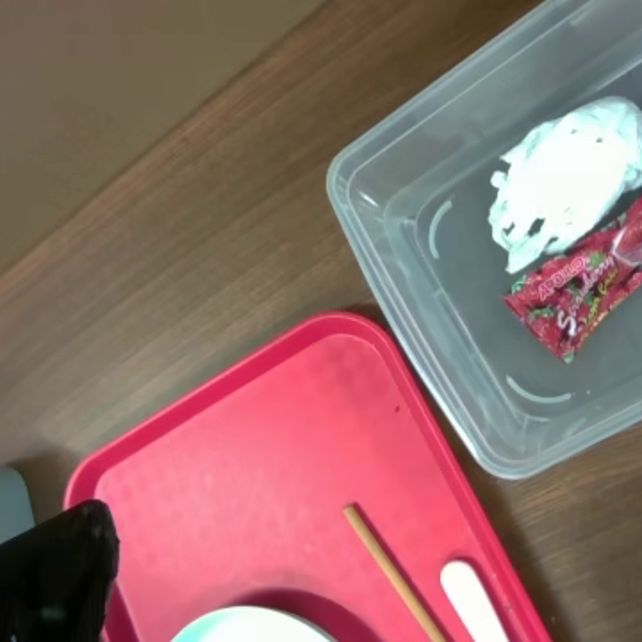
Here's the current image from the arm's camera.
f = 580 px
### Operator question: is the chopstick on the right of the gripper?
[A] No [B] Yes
[A] No

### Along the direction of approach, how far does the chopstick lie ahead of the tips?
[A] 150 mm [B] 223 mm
[B] 223 mm

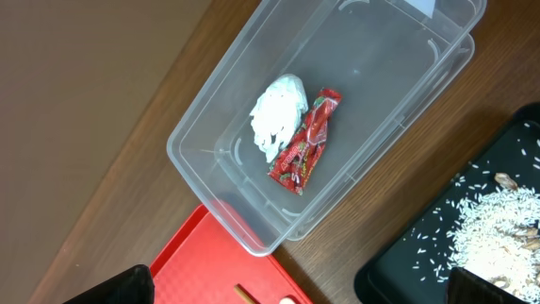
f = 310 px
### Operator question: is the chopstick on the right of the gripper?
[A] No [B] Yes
[A] No

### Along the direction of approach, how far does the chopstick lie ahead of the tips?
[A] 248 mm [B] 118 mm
[A] 248 mm

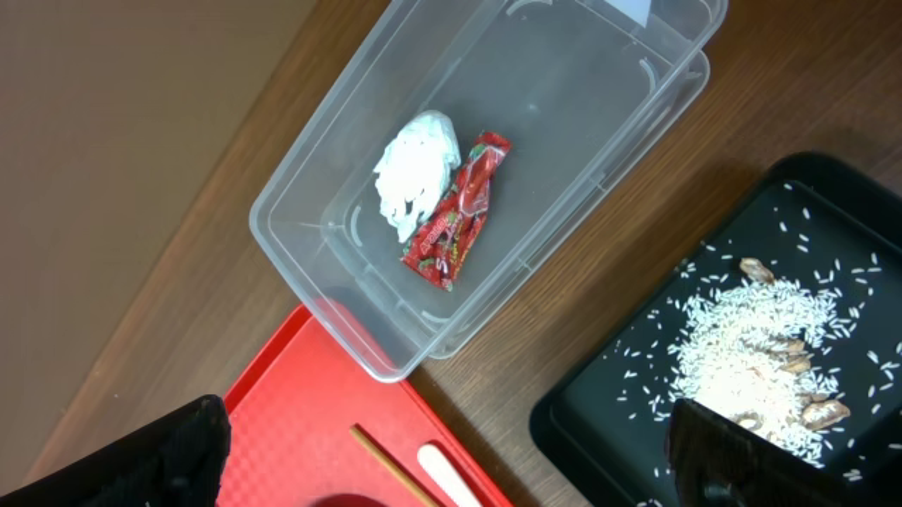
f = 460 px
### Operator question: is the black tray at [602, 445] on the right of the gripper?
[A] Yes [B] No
[A] Yes

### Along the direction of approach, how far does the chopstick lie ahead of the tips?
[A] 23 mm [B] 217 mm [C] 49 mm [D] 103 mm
[B] 217 mm

